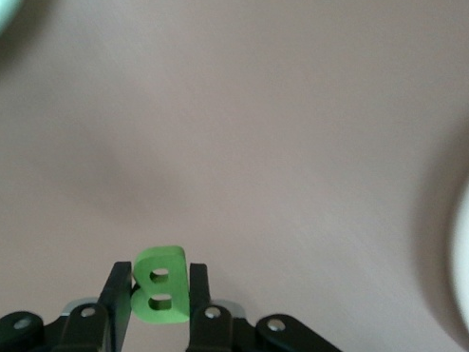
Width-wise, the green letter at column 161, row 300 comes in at 2 centimetres.
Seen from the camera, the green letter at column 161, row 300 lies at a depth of 15 centimetres.
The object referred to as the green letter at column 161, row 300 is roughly 3 centimetres long.
